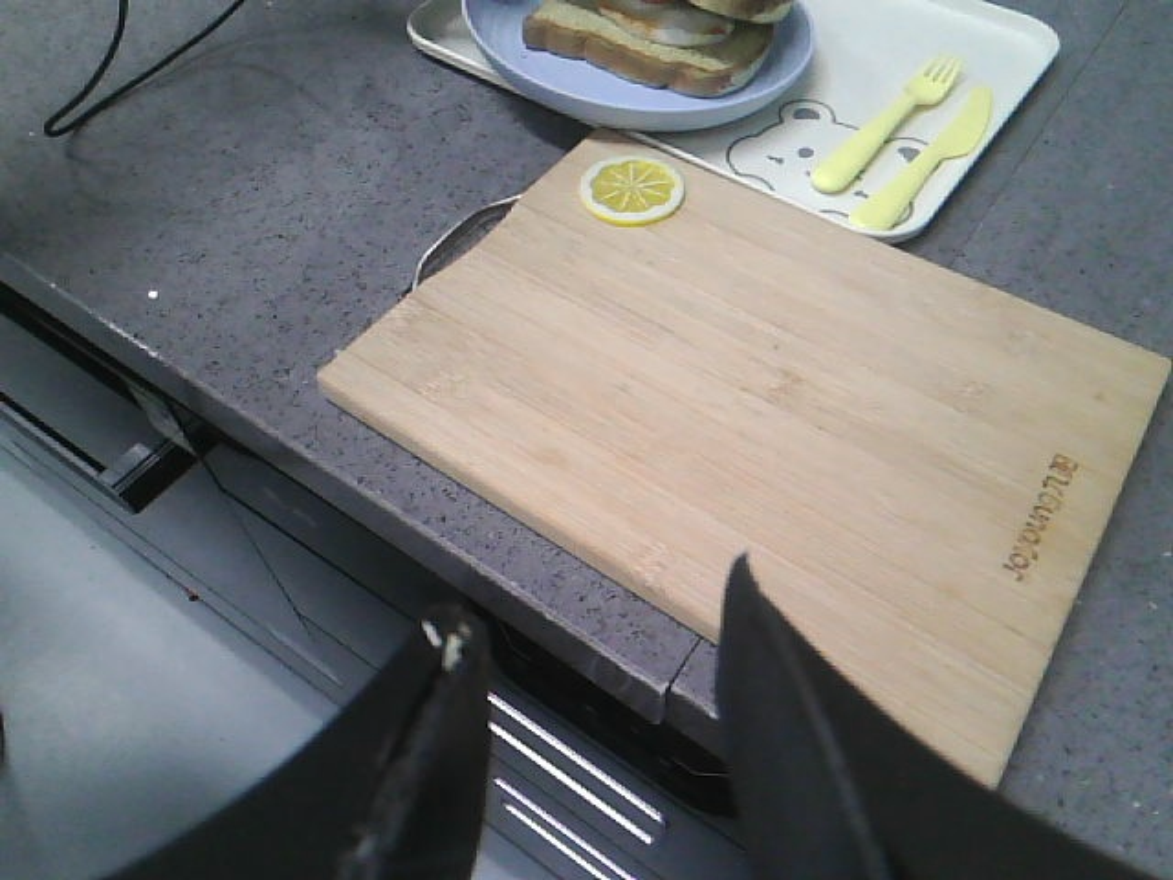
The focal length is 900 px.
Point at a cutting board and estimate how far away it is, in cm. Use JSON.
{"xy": [715, 384], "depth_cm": 42.1}
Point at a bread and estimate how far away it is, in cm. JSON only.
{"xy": [629, 54], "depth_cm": 55.7}
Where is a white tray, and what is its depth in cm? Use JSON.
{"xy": [869, 41], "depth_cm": 61.9}
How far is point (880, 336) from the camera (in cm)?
43.9
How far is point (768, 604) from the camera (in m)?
0.105
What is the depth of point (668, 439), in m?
0.403
